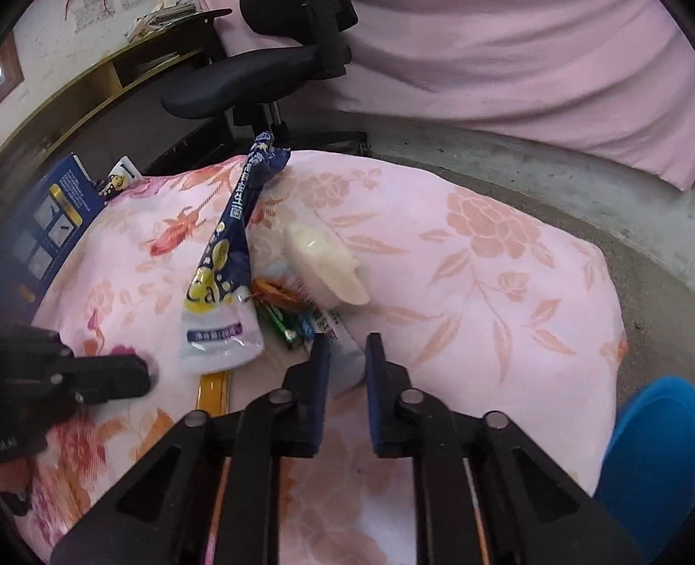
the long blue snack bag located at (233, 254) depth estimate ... 11.6 cm.
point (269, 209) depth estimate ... 16.3 cm.
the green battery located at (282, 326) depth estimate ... 12.0 cm.
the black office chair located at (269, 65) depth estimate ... 37.7 cm.
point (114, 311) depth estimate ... 12.1 cm.
